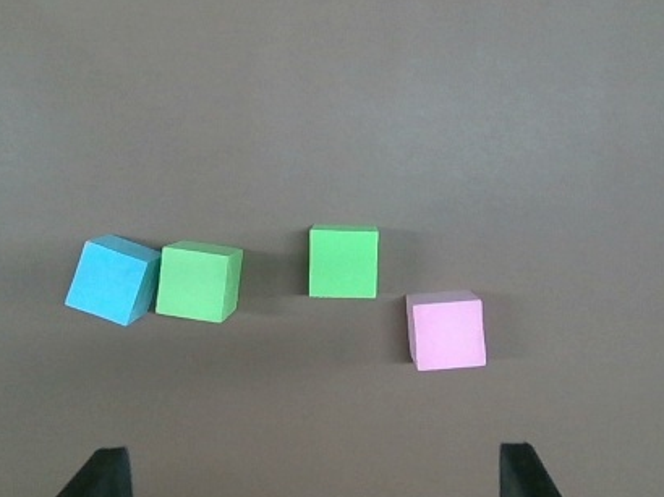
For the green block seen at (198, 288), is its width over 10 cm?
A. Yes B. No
B.
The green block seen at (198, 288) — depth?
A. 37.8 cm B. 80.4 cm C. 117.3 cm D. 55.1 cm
D.
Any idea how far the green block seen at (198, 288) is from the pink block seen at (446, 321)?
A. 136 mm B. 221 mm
B.
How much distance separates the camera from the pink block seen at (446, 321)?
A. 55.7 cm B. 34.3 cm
A.
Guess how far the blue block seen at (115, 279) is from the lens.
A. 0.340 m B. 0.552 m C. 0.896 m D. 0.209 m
B.
